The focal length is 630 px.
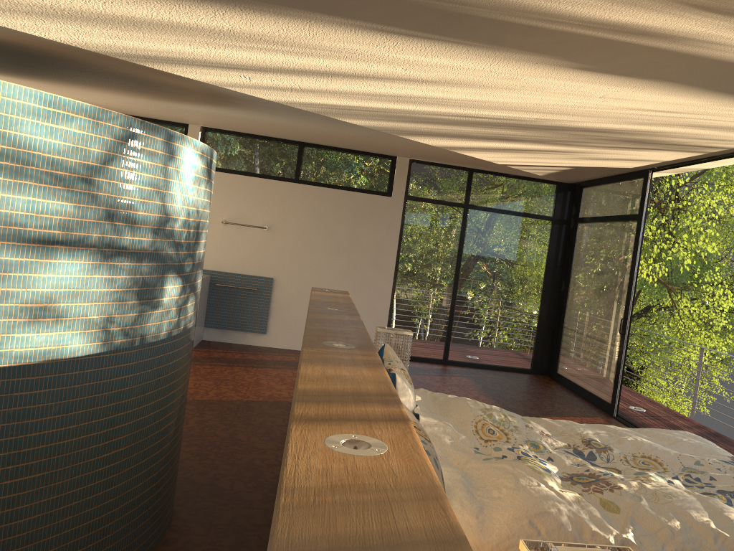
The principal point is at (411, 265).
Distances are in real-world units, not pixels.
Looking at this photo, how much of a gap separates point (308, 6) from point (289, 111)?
1.61m

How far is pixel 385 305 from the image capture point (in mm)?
7741

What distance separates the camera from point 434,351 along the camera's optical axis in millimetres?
7961

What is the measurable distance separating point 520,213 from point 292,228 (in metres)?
2.85

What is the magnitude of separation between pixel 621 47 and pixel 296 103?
139cm

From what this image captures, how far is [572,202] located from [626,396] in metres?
2.48

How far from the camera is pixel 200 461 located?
373 centimetres

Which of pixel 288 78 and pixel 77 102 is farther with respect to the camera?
pixel 288 78

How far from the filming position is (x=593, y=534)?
6.60ft

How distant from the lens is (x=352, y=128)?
366 cm

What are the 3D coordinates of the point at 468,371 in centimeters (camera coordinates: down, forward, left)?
(129, 776, -70)

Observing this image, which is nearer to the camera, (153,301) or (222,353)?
(153,301)

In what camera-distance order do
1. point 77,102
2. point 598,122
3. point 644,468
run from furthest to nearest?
1. point 598,122
2. point 644,468
3. point 77,102

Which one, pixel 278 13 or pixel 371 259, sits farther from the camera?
pixel 371 259

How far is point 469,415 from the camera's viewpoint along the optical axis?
2917mm

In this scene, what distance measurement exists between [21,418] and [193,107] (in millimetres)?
2568

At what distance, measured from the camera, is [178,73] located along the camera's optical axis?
2.20m

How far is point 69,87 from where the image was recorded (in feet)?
12.5

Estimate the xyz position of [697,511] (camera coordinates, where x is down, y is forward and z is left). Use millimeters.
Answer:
(882, 2275, -1028)

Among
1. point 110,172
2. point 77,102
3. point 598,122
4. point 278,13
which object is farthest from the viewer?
point 598,122

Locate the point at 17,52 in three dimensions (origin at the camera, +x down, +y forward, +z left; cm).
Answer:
(-77, 229, 142)

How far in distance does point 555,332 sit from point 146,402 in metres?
6.43

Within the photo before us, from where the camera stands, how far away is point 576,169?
6.20 meters
